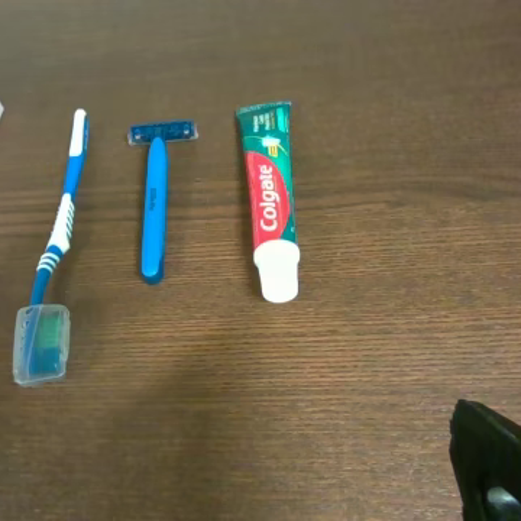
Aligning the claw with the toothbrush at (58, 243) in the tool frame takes 7.7 centimetres to the left and 2.5 centimetres down.
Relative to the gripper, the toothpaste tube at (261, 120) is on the right.
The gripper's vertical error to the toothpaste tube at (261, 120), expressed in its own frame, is 2.9 centimetres up.
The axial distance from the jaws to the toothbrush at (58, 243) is 15.7 centimetres.
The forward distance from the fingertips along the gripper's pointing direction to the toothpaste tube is 22.0 centimetres.
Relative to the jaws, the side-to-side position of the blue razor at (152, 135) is 3.3 centimetres to the left.
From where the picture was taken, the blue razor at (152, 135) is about 29.9 centimetres away.
